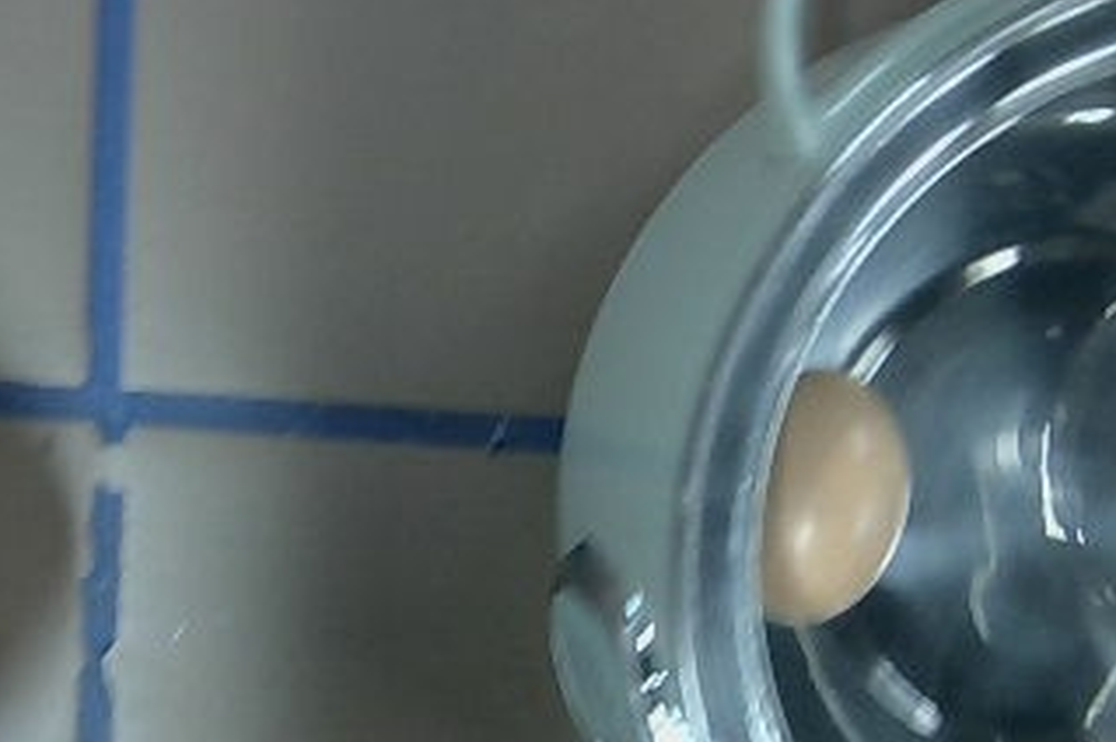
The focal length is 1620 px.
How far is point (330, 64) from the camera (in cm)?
43.7
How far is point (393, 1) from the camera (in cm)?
43.5
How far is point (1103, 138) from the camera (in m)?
0.395
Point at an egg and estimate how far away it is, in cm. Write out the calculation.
Pixel: (841, 481)
Edges: (825, 621), (849, 377)
Apparent size = sqrt((849 - 825)^2 + (621 - 377)^2) = 245 px
Real size: about 5.7 cm
Depth = focal length * real size / apparent size = 1620 * 5.7 / 245 = 37.7 cm
